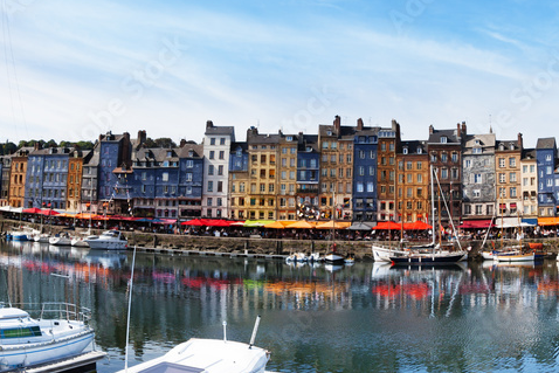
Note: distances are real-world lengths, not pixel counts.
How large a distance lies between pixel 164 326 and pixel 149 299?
10069 mm

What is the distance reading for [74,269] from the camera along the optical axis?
6169cm

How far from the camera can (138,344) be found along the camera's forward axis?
30.3 metres

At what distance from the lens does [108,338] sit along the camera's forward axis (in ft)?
105

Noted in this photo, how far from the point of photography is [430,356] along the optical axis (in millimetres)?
27168

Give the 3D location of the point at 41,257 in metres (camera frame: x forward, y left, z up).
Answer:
(71.41, 25.97, -7.85)

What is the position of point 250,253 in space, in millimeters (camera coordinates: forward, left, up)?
(79713, 3318, -8806)

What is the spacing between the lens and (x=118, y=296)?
4554cm

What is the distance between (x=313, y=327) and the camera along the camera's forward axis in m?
33.8

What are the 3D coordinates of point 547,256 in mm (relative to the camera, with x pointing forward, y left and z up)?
(71953, -35016, -9332)

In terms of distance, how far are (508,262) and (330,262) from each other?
2151cm

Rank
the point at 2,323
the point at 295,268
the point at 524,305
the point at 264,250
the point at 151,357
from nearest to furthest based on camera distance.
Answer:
1. the point at 2,323
2. the point at 151,357
3. the point at 524,305
4. the point at 295,268
5. the point at 264,250

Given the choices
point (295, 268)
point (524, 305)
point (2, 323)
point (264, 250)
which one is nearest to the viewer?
point (2, 323)

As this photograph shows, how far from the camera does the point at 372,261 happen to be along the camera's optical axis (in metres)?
74.6

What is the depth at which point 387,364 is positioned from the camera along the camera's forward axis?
25954 mm

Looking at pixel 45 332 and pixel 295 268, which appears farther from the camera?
pixel 295 268

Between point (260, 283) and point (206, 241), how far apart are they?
96.9 feet

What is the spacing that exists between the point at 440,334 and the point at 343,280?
25415mm

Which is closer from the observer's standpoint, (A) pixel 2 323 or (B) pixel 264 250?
(A) pixel 2 323

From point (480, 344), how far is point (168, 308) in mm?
20965

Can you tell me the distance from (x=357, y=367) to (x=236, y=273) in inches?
1492

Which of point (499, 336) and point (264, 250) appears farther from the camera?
point (264, 250)

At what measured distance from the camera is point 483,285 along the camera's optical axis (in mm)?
50644
